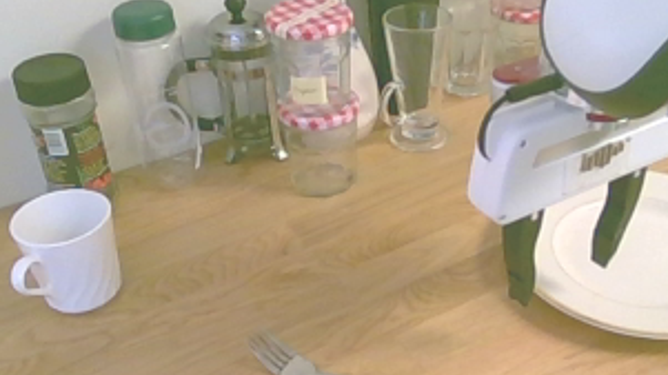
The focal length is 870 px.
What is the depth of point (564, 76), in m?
0.459
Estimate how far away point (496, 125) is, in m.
0.571
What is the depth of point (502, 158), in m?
0.572
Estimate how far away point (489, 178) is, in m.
0.586
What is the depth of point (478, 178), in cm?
59.5
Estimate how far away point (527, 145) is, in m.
0.576
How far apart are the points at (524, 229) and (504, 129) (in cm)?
9.4
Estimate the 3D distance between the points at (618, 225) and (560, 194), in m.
0.100
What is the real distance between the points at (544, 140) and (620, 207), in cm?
13.7
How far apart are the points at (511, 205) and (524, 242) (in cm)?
5.4
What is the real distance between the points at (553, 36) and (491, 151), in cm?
13.6
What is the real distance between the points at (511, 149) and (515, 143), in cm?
0.5
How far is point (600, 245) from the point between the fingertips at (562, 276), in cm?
4.3
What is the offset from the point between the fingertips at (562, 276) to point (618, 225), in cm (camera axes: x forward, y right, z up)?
-1.3, 4.2, 4.2
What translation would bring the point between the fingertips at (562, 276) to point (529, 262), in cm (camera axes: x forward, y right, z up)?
-5.6, -3.5, 1.3
